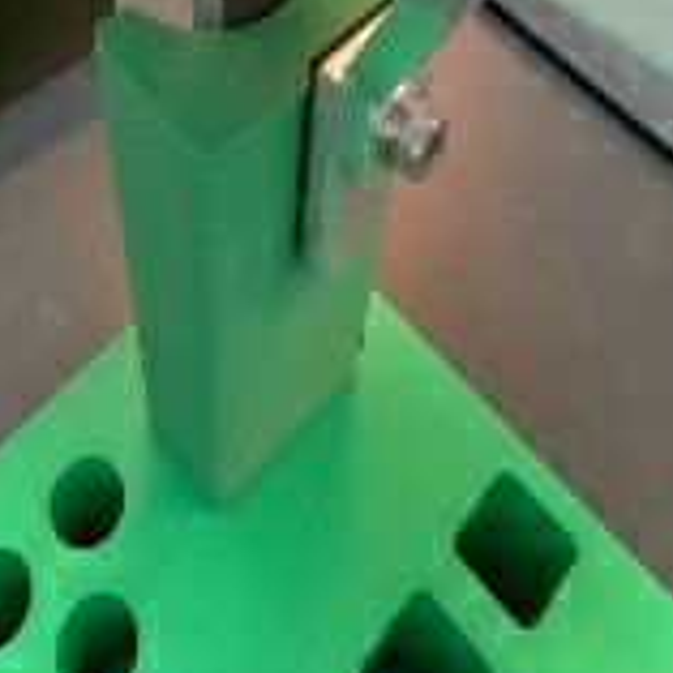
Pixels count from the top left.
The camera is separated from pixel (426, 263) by 0.302 m.
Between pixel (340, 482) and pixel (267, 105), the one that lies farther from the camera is pixel (340, 482).
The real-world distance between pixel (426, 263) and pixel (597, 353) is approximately 0.074 m.
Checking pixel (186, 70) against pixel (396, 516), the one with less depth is pixel (186, 70).
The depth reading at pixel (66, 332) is 0.268 m.
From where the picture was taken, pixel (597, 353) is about 0.290 m away.
